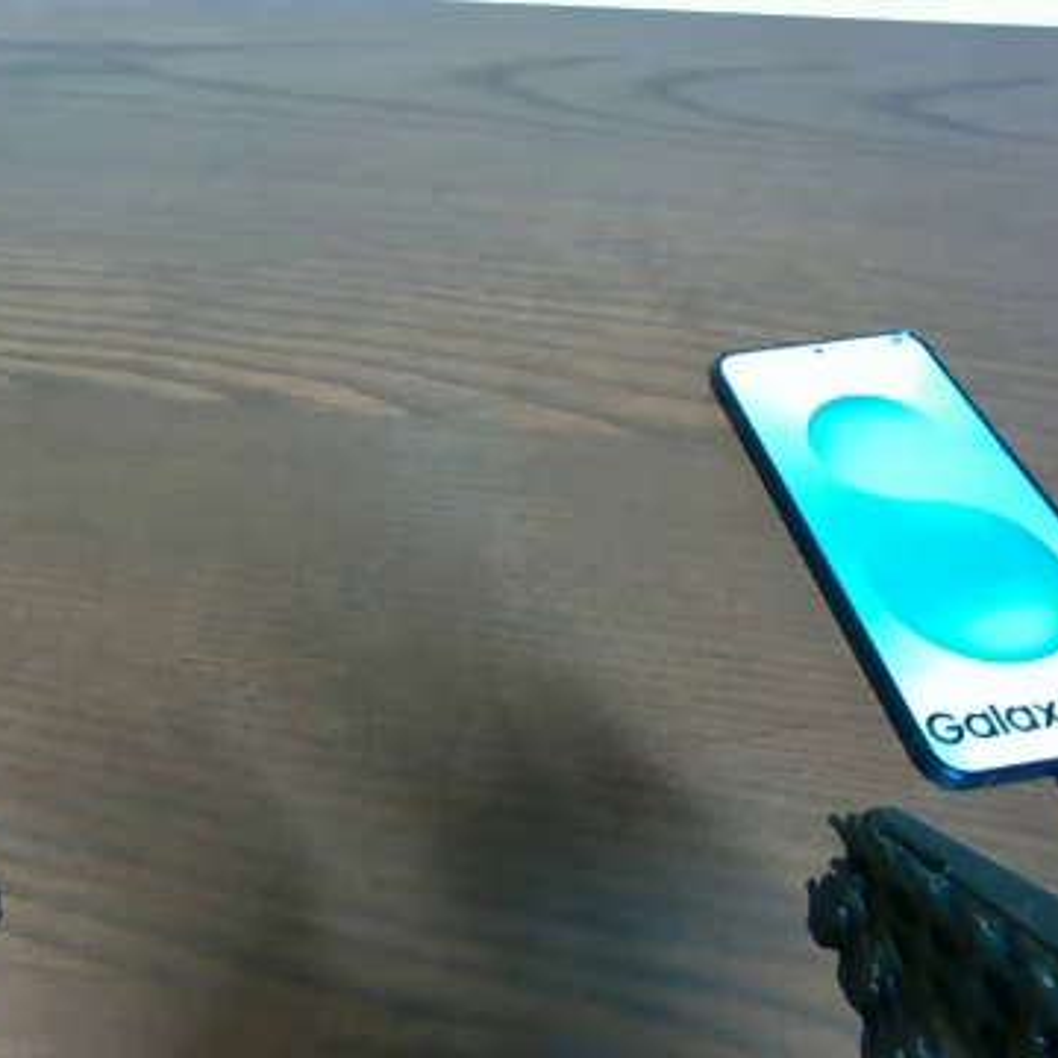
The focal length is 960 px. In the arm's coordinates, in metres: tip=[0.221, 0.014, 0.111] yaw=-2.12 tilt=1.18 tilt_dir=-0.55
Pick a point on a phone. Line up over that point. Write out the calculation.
Phone: pixel (1027, 677)
Where the gripper would land: below the image
Error right in the image ≈ 0.161 m
Error up in the image ≈ 0.095 m
Image right, in the arm's axes = (cos(yaw), sin(yaw)) = (cos(-2.12), sin(-2.12)) = (-0.522, -0.853)
Image up, in the arm's axes = (-sin(yaw), cos(yaw)) = (0.853, -0.522)
Move = error right · image right + error up · image up = 0.161 · (-0.522, -0.853) + 0.095 · (0.853, -0.522) = (-0.003, -0.187) m
Target = tip + move = (0.221, 0.014) + (-0.003, -0.187) = (0.218, -0.173) m
Distance to move = √((-0.003)² + (-0.187)²) = 0.187 m
Already lined up (within 0.02 m)? 0.187 ≥ 0.02, so no
